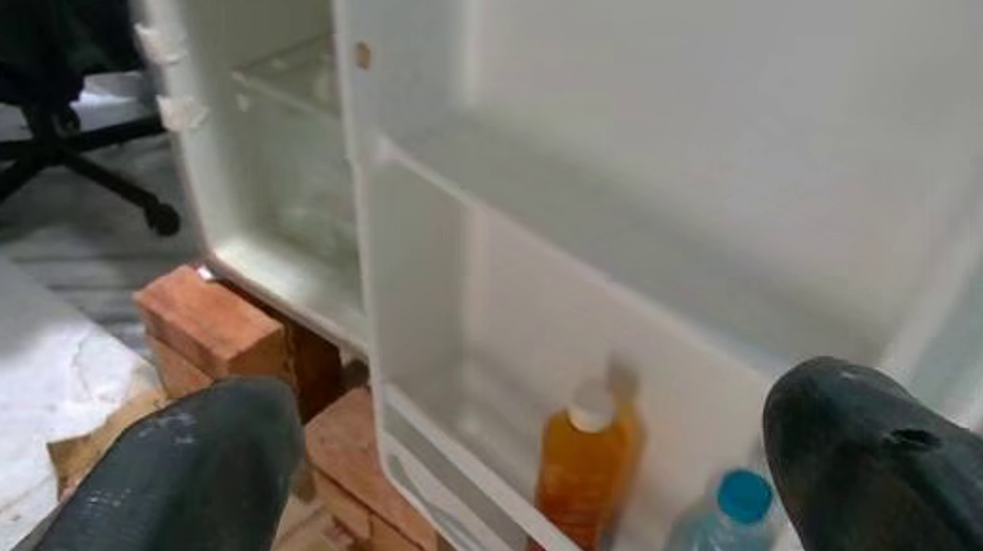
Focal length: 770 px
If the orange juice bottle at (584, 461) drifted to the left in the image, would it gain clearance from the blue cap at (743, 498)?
Yes.
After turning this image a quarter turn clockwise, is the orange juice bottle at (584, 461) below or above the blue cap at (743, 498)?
Above.
